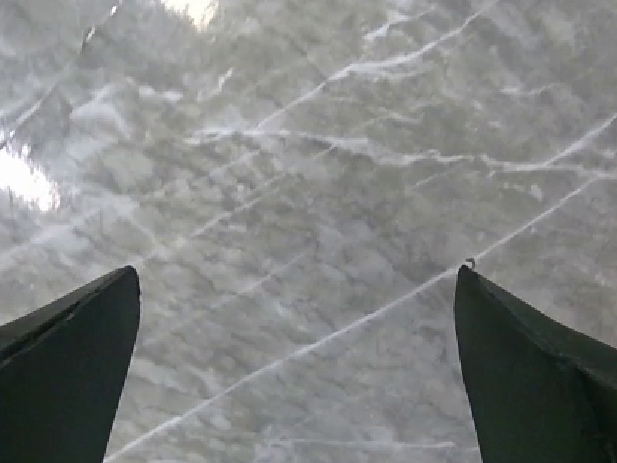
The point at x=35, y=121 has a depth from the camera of 245 mm.
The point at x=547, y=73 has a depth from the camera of 266 mm.
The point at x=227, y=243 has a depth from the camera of 266 mm.
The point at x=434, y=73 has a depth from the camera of 260 mm.
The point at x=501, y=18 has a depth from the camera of 259 mm.
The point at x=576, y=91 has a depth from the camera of 270 mm.
